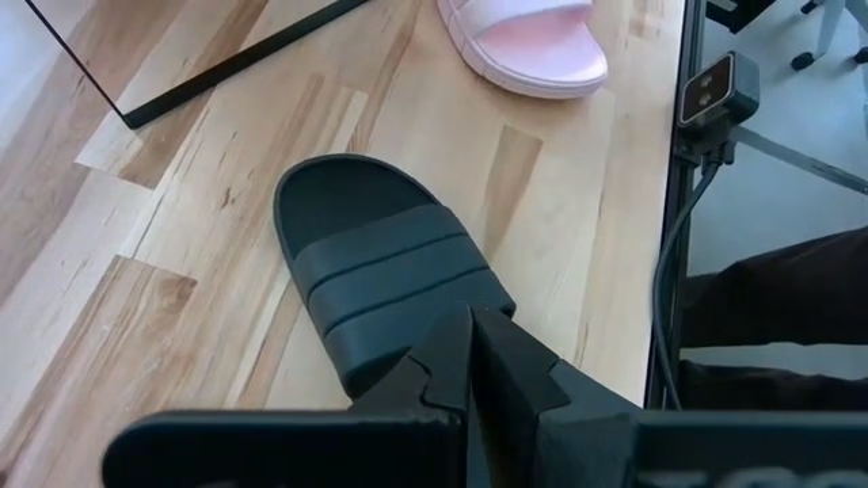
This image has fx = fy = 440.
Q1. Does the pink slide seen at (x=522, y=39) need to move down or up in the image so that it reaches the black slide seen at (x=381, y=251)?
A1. down

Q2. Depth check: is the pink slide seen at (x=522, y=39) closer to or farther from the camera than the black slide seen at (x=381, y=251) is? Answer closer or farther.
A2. farther

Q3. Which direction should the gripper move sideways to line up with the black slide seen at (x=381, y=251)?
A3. left

